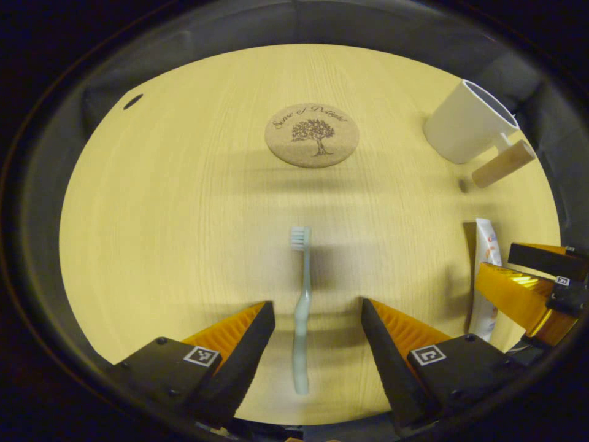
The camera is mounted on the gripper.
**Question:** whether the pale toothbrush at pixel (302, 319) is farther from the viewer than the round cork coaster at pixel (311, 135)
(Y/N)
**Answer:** N

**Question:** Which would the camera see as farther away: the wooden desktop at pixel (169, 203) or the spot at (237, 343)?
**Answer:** the wooden desktop at pixel (169, 203)

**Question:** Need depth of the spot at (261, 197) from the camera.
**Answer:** 17.4 cm

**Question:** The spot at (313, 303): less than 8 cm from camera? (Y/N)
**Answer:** N

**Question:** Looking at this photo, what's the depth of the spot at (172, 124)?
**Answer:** 20.5 cm

